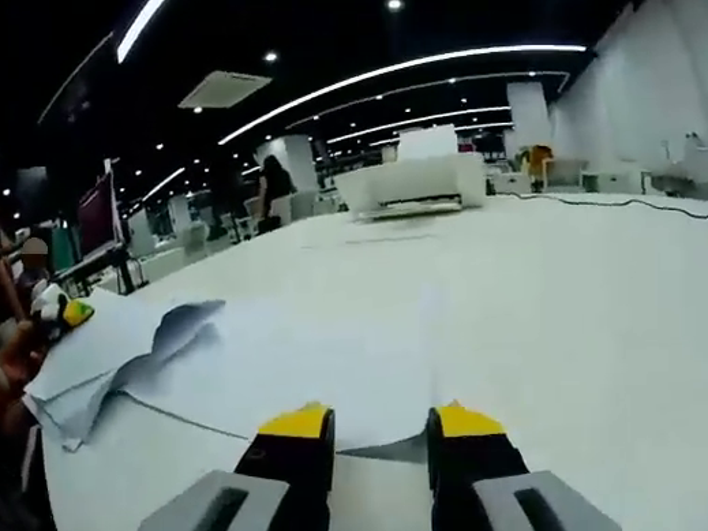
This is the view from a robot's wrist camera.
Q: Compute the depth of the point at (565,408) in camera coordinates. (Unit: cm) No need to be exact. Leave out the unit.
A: 9
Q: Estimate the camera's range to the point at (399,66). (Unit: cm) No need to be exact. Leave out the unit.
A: 338
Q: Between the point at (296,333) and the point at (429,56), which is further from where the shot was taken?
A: point at (429,56)
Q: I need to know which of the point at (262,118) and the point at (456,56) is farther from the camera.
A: point at (262,118)
